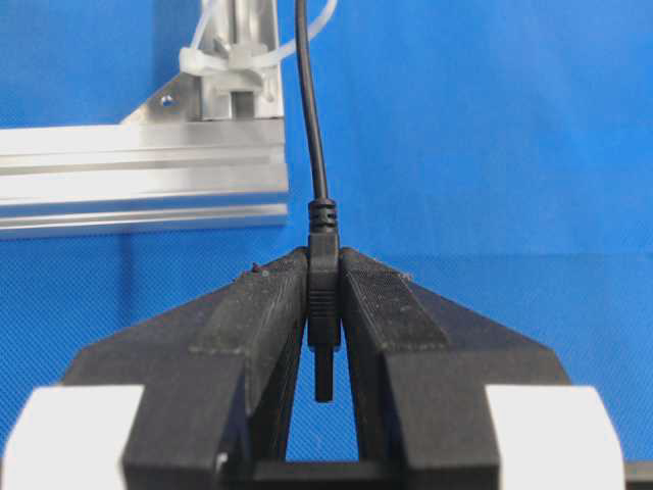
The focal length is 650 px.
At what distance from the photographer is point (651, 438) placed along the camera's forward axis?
226 millimetres

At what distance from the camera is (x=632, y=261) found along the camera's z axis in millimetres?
253

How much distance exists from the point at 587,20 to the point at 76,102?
233 mm

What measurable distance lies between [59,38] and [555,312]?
23.1 centimetres

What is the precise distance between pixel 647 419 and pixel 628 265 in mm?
59

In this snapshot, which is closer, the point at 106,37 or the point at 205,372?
the point at 205,372

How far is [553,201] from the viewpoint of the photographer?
10.31 inches

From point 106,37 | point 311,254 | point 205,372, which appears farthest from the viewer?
point 106,37

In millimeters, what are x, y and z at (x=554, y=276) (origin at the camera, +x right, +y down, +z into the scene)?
(92, 14, 249)

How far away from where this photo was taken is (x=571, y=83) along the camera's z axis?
28.7 cm

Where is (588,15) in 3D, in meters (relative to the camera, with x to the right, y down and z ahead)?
(0.129, -0.106, 0.304)

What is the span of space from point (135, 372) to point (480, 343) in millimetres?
41

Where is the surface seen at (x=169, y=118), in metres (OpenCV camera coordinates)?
(-0.053, -0.044, 0.237)

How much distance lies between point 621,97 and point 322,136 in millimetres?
136

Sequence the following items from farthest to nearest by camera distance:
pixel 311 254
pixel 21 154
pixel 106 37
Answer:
pixel 106 37 → pixel 21 154 → pixel 311 254

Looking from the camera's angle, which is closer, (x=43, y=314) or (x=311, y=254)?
(x=311, y=254)

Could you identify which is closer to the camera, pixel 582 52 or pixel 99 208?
pixel 99 208

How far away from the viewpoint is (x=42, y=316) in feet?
0.744

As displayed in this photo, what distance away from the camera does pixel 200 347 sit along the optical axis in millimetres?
79

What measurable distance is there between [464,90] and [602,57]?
7.0cm

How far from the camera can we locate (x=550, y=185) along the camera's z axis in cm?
26.5

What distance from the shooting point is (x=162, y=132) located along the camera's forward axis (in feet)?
0.752

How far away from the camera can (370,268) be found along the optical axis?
133 mm
